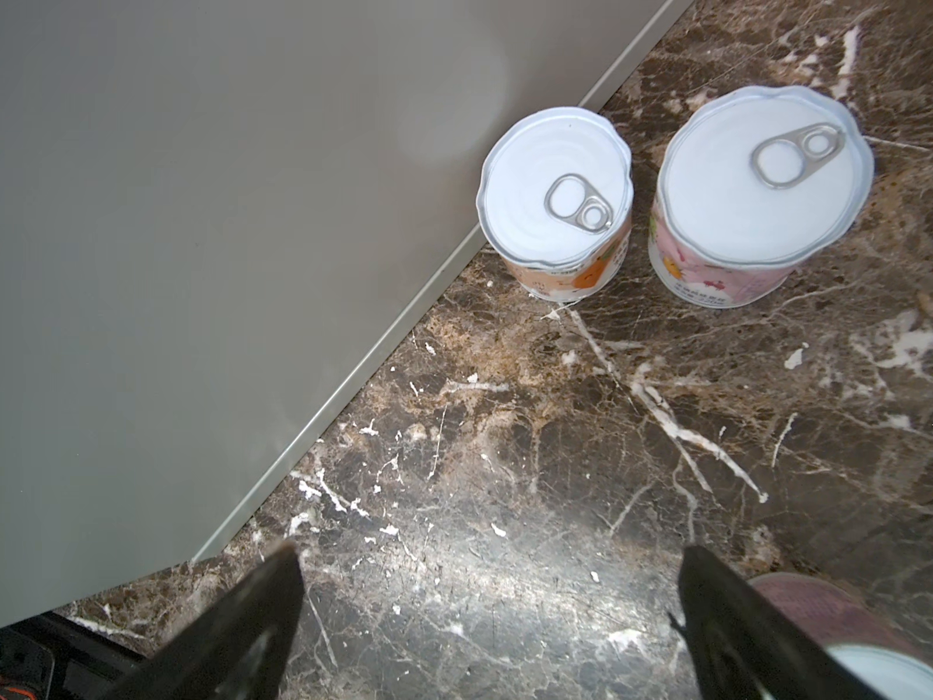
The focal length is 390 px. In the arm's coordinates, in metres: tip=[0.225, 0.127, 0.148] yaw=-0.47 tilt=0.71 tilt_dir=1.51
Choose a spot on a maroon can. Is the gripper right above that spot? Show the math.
Maroon can: at (827, 630)
Spot straight below the gripper: (563, 481)
Gap right in the picture: about 0.101 m
Gap up in the picture: about -0.040 m
Picture right, in the arm's axes = (cos(yaw), sin(yaw)) = (cos(-0.47), sin(-0.47)) = (0.892, -0.453)
Picture up, in the arm's axes = (-sin(yaw), cos(yaw)) = (0.453, 0.892)
Move = gap right * picture right + gap up * picture up = 0.101 * (0.892, -0.453) + (-0.040) * (0.453, 0.892) = (0.072, -0.081) m
New position = tip + move = (0.225, 0.127) + (0.072, -0.081) = (0.297, 0.046) m
Distance to move = sqrt(0.072^2 + (-0.081)^2) = 0.108 m
Lined up (within 0.02 m)? 0.108 >= 0.02, so no
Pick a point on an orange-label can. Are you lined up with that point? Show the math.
Orange-label can: at (557, 200)
Spot straight below the gripper: (563, 481)
Gap right in the picture: about 0.010 m
Gap up in the picture: about 0.128 m
Picture right, in the arm's axes = (cos(yaw), sin(yaw)) = (cos(-0.47), sin(-0.47)) = (0.892, -0.453)
Picture up, in the arm's axes = (-sin(yaw), cos(yaw)) = (0.453, 0.892)
Move = gap right * picture right + gap up * picture up = 0.010 * (0.892, -0.453) + 0.128 * (0.453, 0.892) = (0.067, 0.110) m
New position = tip + move = (0.225, 0.127) + (0.067, 0.110) = (0.292, 0.237) m
Distance to move = sqrt(0.067^2 + 0.110^2) = 0.129 m
Lined up (within 0.02 m)? 0.129 >= 0.02, so no
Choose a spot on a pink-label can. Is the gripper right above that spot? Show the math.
Pink-label can: at (763, 181)
Spot straight below the gripper: (563, 481)
Gap right in the picture: about 0.093 m
Gap up in the picture: about 0.121 m
Picture right, in the arm's axes = (cos(yaw), sin(yaw)) = (cos(-0.47), sin(-0.47)) = (0.892, -0.453)
Picture up, in the arm's axes = (-sin(yaw), cos(yaw)) = (0.453, 0.892)
Move = gap right * picture right + gap up * picture up = 0.093 * (0.892, -0.453) + 0.121 * (0.453, 0.892) = (0.138, 0.066) m
New position = tip + move = (0.225, 0.127) + (0.138, 0.066) = (0.363, 0.193) m
Distance to move = sqrt(0.138^2 + 0.066^2) = 0.153 m
Lined up (within 0.02 m)? 0.153 >= 0.02, so no
